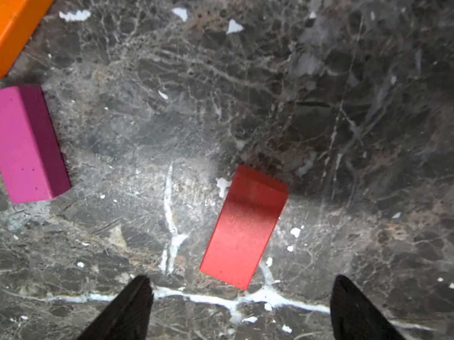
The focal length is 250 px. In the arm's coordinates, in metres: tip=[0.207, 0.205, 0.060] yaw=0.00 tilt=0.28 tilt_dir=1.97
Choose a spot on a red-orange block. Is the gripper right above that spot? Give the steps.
Red-orange block: at (257, 196)
Where the gripper would land: (247, 233)
Gap right in the picture: about 0.004 m
Gap up in the picture: about 0.019 m
Picture right, in the arm's axes = (cos(yaw), sin(yaw)) = (cos(0.00), sin(0.00)) = (1.000, 0.000)
Picture up, in the arm's axes = (-sin(yaw), cos(yaw)) = (0.000, 1.000)
Move = gap right * picture right + gap up * picture up = 0.004 * (1.000, 0.000) + 0.019 * (0.000, 1.000) = (0.004, 0.019) m
New position = tip + move = (0.207, 0.205) + (0.004, 0.019) = (0.211, 0.224) m
Length of the move = sqrt(0.004^2 + 0.019^2) = 0.019 m
Lined up (within 0.02 m)? 0.019 < 0.02, so yes
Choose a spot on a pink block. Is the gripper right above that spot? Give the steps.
Pink block: at (13, 111)
Where the gripper would land: (247, 233)
Gap right in the picture: about -0.127 m
Gap up in the picture: about 0.058 m
Picture right, in the arm's axes = (cos(yaw), sin(yaw)) = (cos(0.00), sin(0.00)) = (1.000, 0.000)
Picture up, in the arm's axes = (-sin(yaw), cos(yaw)) = (0.000, 1.000)
Move = gap right * picture right + gap up * picture up = -0.127 * (1.000, 0.000) + 0.058 * (0.000, 1.000) = (-0.127, 0.058) m
New position = tip + move = (0.207, 0.205) + (-0.127, 0.058) = (0.080, 0.263) m
Length of the move = sqrt((-0.127)^2 + 0.058^2) = 0.140 m
Lined up (within 0.02 m)? 0.140 >= 0.02, so no
